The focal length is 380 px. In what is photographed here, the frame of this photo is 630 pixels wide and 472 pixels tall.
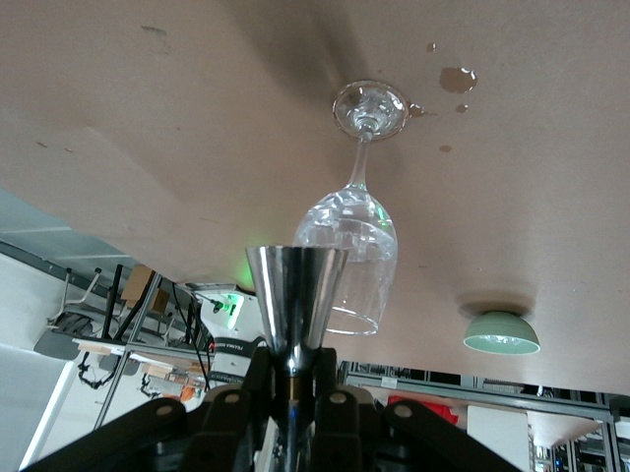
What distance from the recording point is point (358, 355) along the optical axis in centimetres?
135.0

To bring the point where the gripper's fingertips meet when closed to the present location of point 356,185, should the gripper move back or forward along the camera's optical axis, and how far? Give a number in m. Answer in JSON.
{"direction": "forward", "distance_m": 0.132}

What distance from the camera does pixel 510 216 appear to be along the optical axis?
445mm

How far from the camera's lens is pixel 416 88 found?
1.021 feet

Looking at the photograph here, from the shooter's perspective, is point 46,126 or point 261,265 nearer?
point 261,265

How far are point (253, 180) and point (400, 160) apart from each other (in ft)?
0.608

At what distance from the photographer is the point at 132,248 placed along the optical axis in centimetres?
78.2

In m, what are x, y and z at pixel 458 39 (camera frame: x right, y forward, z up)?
(0.099, 0.268, 0.142)

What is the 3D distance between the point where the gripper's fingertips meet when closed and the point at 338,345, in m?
1.149

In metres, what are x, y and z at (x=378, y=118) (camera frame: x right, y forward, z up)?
(0.054, 0.342, 0.110)

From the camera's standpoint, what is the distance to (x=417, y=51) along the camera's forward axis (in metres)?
0.282

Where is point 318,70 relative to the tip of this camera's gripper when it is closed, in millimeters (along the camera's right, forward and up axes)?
(11, 149, 202)

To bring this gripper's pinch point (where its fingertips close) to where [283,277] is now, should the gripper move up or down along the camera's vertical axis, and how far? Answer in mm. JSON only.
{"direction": "up", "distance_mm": 49}

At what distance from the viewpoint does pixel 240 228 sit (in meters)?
0.606

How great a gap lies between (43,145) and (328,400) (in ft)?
1.783

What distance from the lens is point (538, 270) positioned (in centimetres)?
55.0

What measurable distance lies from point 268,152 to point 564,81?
27.8cm

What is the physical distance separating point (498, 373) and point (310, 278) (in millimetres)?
1282

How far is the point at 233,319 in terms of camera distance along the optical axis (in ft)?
2.888

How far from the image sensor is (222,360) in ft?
2.808

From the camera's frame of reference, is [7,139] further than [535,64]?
Yes

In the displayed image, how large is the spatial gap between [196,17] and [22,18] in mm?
161

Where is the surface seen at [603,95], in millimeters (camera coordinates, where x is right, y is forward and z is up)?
(216, 285, 109)

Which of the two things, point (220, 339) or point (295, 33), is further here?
point (220, 339)

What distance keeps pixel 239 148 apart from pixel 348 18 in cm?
20.0

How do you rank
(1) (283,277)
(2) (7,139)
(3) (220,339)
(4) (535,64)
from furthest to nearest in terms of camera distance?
(3) (220,339), (2) (7,139), (4) (535,64), (1) (283,277)

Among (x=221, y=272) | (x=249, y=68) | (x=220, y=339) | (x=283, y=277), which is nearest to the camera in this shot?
(x=283, y=277)
